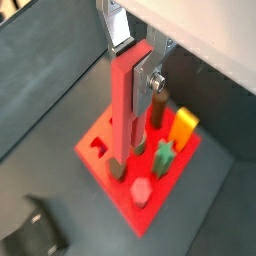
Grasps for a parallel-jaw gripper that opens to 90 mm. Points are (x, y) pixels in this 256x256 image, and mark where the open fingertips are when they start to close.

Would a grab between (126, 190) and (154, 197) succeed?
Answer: Yes

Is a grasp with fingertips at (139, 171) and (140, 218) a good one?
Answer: Yes

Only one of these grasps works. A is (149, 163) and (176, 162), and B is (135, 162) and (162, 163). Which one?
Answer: A

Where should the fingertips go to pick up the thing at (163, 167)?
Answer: [[150, 150], [176, 167]]

